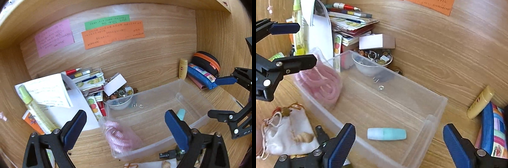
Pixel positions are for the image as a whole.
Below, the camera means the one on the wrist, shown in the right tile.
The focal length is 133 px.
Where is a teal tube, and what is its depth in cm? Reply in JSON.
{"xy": [387, 134], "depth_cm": 23.1}
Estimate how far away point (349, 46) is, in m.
0.31
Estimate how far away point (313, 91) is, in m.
0.21
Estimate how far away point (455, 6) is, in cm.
23.6
